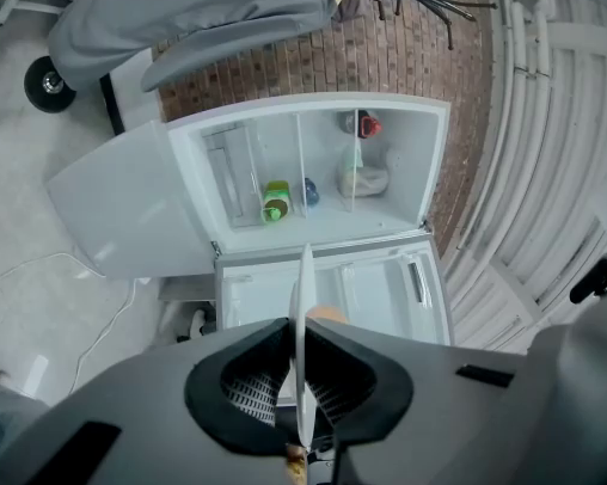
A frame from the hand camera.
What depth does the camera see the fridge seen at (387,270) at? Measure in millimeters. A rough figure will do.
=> Roughly 557 mm
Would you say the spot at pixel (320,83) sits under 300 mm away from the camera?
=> No
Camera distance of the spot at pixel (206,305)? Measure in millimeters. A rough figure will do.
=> Roughly 1462 mm
